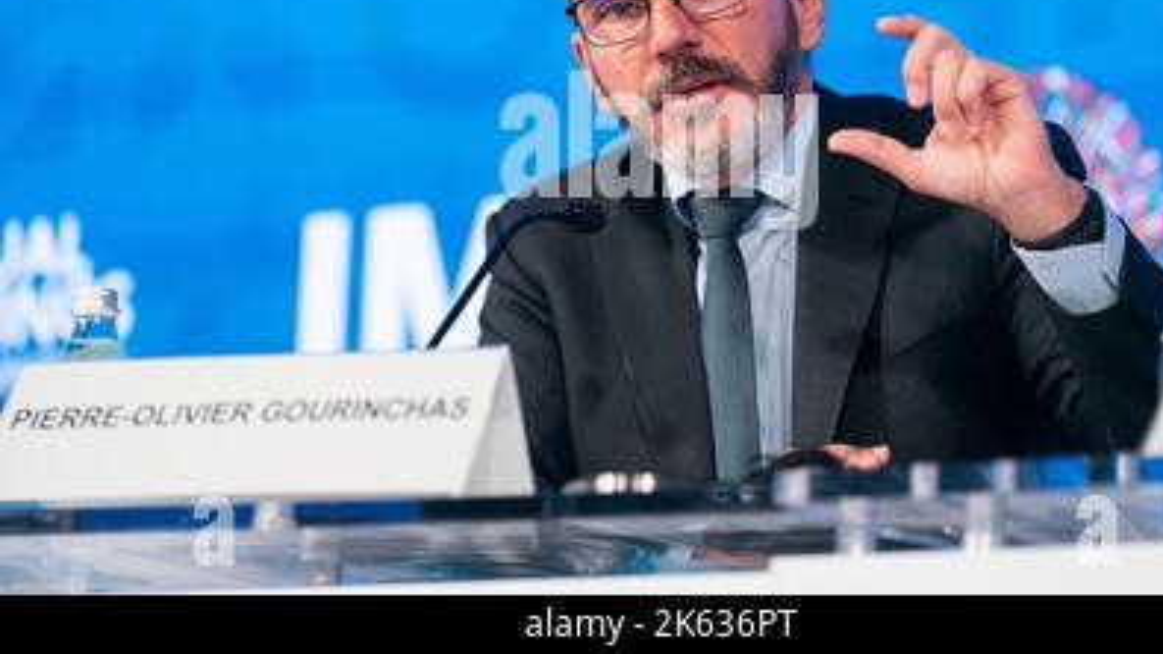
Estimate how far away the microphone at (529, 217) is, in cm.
552.0
